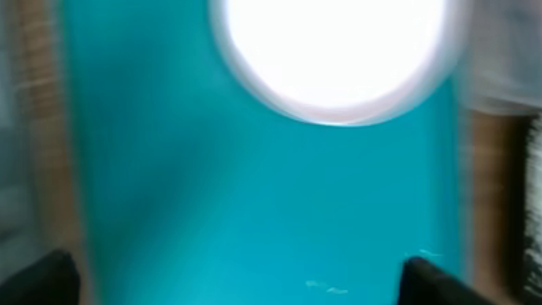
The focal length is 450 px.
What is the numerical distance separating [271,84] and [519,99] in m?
0.214

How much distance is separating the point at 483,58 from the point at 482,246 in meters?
0.171

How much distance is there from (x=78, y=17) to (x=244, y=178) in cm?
17.6

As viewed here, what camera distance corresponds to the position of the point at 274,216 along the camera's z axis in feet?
1.219

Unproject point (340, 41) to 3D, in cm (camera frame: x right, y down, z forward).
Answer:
(5.4, -8.8, 35.1)

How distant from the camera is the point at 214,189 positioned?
35.7 cm

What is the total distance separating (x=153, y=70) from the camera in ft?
1.084

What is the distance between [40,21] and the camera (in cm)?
30.8

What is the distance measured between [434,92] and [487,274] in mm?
179

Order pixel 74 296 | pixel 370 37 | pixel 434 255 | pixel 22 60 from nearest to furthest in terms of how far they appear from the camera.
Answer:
pixel 74 296 < pixel 22 60 < pixel 370 37 < pixel 434 255

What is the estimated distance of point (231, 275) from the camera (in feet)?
1.222

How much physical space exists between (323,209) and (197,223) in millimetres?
105

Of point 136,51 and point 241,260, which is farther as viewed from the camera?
point 241,260

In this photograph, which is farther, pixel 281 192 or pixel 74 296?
pixel 281 192

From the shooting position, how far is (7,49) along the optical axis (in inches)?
12.04

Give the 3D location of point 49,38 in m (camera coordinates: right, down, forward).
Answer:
(-0.163, -0.084, 0.312)

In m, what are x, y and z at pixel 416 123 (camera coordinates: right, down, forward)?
(0.123, -0.025, 0.385)

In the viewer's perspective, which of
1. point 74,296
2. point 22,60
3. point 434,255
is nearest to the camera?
point 74,296

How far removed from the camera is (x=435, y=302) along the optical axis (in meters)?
0.083

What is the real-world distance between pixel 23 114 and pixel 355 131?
257 mm

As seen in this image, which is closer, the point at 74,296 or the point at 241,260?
the point at 74,296

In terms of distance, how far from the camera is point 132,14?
1.049 feet

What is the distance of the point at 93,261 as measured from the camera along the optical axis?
347 mm
